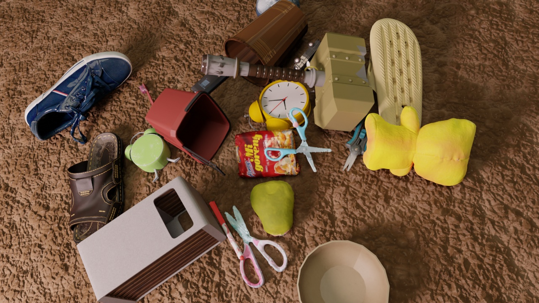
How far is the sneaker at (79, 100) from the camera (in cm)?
93.8
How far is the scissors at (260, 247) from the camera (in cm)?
75.5
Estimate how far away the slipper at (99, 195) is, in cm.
84.4
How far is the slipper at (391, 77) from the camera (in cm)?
80.7
